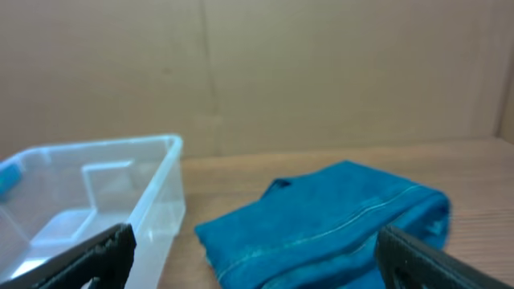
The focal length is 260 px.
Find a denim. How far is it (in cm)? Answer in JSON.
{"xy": [293, 242], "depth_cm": 30.3}
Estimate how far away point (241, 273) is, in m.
0.265
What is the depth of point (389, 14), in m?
0.539
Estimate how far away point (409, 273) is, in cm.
7.7
